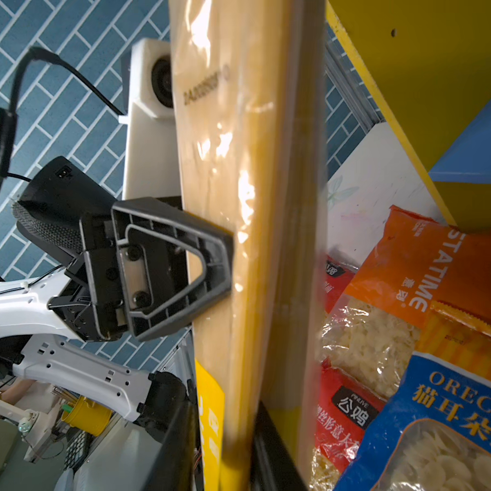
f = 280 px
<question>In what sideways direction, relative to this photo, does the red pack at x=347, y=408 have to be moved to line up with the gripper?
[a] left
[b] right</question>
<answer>[a] left</answer>
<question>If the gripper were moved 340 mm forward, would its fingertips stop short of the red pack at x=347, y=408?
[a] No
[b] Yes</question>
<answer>[a] No</answer>
